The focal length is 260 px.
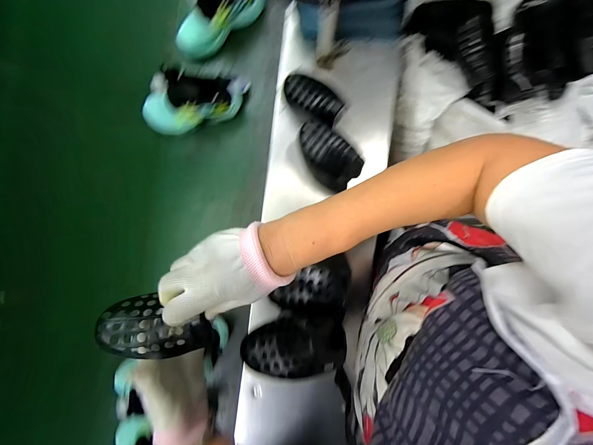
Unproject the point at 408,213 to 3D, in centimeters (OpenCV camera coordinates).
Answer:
(9.8, -0.8, 23.2)

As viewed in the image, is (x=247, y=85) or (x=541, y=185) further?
(x=247, y=85)

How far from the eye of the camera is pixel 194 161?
1.904ft

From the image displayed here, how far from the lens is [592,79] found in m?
0.59

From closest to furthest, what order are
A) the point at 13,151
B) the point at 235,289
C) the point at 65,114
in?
1. the point at 235,289
2. the point at 13,151
3. the point at 65,114

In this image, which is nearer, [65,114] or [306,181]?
[306,181]

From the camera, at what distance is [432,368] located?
172 millimetres

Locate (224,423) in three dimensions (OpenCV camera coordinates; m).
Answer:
(-0.153, 0.430, 0.566)

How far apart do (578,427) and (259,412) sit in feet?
1.86

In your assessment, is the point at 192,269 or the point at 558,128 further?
the point at 558,128

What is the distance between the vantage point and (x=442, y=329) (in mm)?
188

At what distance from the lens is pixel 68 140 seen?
0.84m

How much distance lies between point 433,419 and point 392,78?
0.58 m

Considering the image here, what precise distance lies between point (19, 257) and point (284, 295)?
1.731 feet

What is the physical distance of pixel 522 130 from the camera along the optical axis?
62.1cm

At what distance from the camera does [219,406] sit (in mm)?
572

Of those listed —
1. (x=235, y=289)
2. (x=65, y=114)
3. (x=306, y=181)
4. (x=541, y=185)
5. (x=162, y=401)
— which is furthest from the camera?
(x=65, y=114)

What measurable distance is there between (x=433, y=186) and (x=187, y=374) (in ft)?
1.09

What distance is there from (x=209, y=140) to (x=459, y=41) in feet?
1.88

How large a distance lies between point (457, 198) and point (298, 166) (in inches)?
14.74

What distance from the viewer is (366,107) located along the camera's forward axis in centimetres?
54.3

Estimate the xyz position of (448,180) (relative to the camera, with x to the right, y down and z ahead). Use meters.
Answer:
(0.128, -0.035, 0.223)

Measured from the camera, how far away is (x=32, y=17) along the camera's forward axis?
0.68 m
